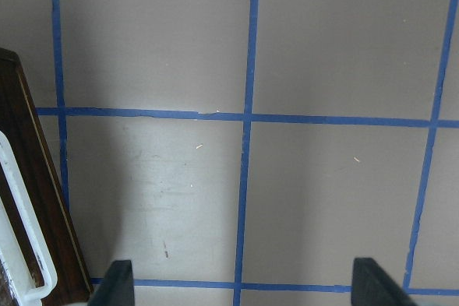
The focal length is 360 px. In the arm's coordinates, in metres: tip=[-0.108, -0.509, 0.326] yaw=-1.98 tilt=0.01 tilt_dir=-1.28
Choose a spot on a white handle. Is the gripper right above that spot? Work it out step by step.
White handle: at (28, 296)
Going straight down, the gripper lands at: (227, 160)
Error right in the image ≈ -0.188 m
Error up in the image ≈ -0.099 m
Image right, in the arm's axes = (cos(yaw), sin(yaw)) = (cos(-1.98), sin(-1.98)) = (-0.398, -0.917)
Image up, in the arm's axes = (-sin(yaw), cos(yaw)) = (0.917, -0.398)
Move = error right × image right + error up × image up = -0.188 × (-0.398, -0.917) + (-0.099) × (0.917, -0.398) = (-0.016, 0.212) m
Goal = tip + move = (-0.108, -0.509) + (-0.016, 0.212) = (-0.124, -0.297) m
Length of the move = √((-0.016)² + 0.212²) = 0.213 m
Lined up (within 0.02 m)? 0.213 ≥ 0.02, so no
